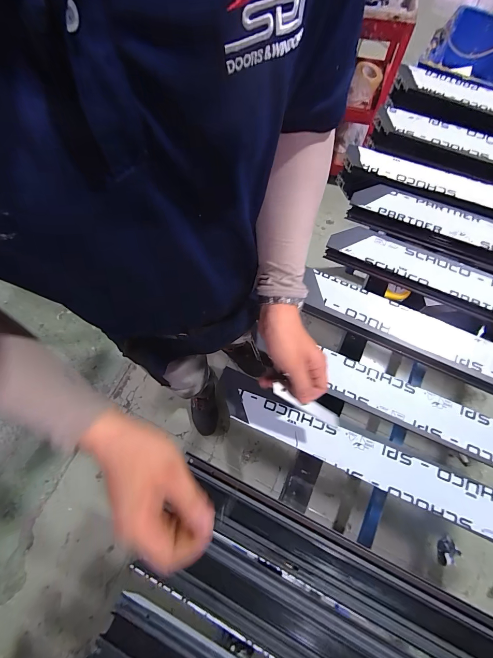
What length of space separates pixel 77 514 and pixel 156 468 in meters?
1.31

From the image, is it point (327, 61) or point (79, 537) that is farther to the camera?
point (79, 537)

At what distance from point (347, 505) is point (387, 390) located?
1002mm

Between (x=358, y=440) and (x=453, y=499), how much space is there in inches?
5.70

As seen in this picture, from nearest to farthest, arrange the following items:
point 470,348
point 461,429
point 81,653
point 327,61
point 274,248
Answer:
point 327,61, point 274,248, point 461,429, point 470,348, point 81,653

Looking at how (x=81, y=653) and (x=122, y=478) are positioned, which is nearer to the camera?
(x=122, y=478)

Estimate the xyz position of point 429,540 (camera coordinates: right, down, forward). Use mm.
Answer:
(729, 840, 1178)

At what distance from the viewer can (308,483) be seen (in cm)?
48.7

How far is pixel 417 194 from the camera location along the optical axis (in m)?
0.57

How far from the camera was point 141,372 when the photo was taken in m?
1.38

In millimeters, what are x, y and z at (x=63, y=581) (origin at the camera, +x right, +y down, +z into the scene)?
(-712, 983, 1155)

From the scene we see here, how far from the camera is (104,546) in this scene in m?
1.18

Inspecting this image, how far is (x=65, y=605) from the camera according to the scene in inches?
44.46

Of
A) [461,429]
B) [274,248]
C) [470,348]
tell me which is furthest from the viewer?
[470,348]

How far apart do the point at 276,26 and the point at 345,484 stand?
4.635ft

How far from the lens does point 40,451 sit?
4.323 ft

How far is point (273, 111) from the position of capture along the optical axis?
218 millimetres

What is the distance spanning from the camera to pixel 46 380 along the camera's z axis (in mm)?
276

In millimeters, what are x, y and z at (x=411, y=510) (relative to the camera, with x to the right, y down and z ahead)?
(669, 734, 1197)

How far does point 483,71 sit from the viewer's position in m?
1.73

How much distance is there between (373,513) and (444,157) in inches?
42.63

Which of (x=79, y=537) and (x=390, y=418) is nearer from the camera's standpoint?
(x=390, y=418)

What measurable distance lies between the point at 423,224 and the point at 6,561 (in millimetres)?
1835
